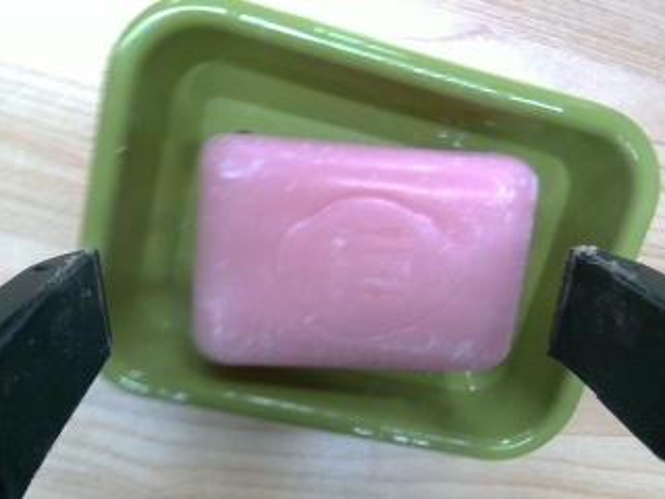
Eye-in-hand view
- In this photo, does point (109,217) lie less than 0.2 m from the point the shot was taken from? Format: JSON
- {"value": true}
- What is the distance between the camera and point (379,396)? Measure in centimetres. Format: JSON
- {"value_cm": 12.1}
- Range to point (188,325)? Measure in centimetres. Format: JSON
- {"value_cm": 11.8}
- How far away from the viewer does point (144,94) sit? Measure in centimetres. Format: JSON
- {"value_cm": 9.5}
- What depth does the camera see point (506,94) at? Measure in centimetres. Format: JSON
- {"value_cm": 9.8}
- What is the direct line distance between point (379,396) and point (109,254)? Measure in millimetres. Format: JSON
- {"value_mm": 76}
